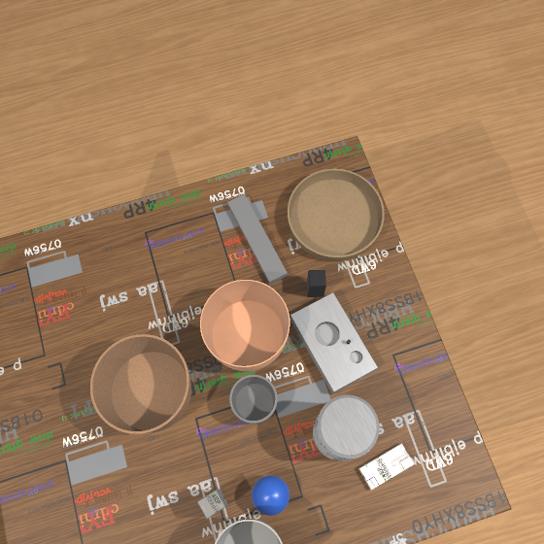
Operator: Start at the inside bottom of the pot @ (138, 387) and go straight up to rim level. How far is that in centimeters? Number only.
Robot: 6.9
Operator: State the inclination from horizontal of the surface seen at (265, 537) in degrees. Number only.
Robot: 0
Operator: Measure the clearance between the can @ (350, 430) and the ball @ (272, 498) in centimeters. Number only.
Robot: 6.1
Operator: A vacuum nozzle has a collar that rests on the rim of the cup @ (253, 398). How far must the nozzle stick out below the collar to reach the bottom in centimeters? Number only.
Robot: 4.0
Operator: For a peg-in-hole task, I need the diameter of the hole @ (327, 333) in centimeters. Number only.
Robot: 3.5
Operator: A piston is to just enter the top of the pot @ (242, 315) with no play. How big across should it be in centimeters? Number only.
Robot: 11.5
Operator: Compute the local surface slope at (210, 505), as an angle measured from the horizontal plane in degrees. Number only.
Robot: 0
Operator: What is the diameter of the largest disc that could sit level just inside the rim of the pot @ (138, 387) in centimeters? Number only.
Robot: 12.0
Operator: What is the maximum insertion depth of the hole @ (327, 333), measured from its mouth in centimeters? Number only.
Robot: 1.3
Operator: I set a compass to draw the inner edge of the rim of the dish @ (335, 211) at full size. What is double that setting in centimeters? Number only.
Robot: 13.7
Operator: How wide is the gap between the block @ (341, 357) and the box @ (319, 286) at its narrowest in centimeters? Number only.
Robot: 0.6
